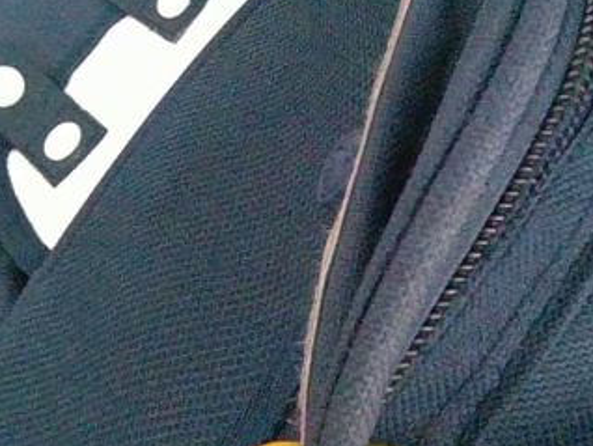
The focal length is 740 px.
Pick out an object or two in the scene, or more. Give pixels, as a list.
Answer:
- bag (140,308)

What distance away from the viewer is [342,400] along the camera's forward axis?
0.241 feet

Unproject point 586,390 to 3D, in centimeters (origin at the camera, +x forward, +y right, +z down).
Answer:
(9.3, 3.7, 2.2)

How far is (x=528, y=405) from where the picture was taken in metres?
0.094

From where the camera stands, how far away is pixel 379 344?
0.074 m

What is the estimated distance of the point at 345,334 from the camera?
0.249 feet

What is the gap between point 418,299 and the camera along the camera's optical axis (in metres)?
0.075

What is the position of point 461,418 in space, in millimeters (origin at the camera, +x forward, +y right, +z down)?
(94, 21, 25)

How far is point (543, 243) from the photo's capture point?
0.093 m

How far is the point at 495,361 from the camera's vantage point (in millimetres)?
93

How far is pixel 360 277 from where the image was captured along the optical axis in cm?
8.0
